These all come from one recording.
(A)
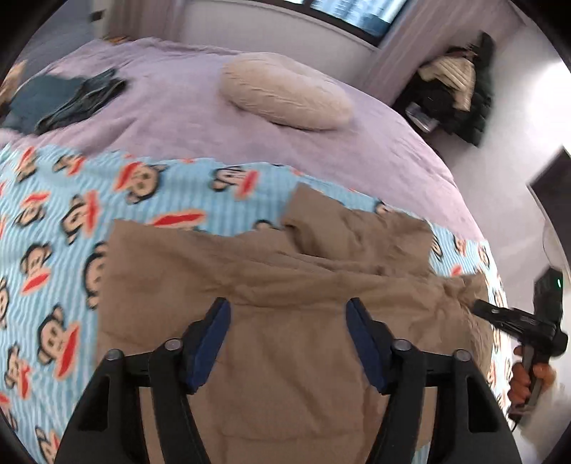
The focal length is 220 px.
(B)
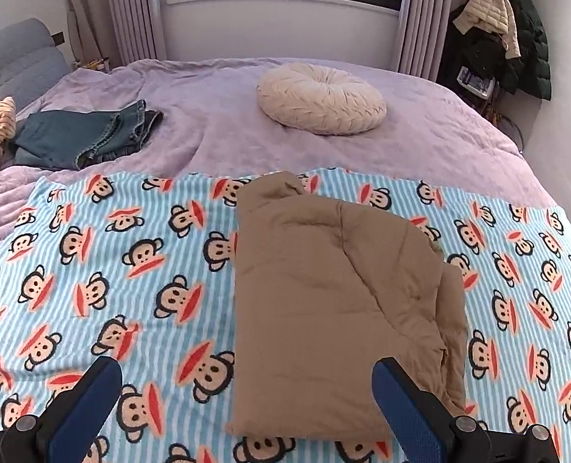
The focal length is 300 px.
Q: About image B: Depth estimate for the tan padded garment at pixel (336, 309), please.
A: 31.5 centimeters
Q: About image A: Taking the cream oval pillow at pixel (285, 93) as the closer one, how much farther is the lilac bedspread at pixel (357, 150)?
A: 11.7 centimeters
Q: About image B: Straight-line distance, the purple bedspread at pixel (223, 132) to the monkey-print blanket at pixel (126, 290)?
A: 49.0 centimeters
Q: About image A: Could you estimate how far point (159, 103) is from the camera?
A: 36.7 centimeters
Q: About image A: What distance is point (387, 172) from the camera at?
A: 49.9 centimeters
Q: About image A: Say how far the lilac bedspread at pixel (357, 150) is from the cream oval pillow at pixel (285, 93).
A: 22.7 centimeters
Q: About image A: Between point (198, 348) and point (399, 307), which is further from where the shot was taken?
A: point (399, 307)
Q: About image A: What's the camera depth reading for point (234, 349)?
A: 17.6 centimeters
